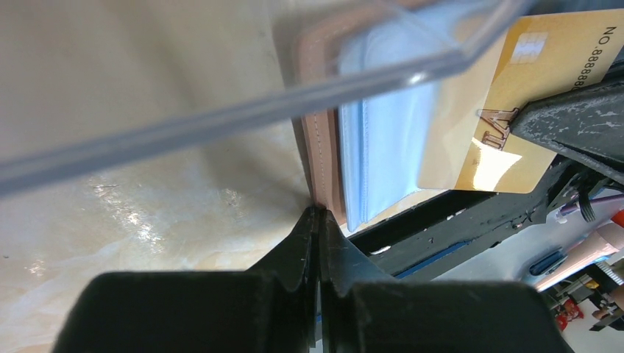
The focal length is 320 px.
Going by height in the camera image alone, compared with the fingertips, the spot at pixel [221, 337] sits lower.
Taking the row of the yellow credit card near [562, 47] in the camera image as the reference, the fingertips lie below it.
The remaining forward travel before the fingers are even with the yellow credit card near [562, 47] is 0.7 in.
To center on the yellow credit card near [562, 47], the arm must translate right.
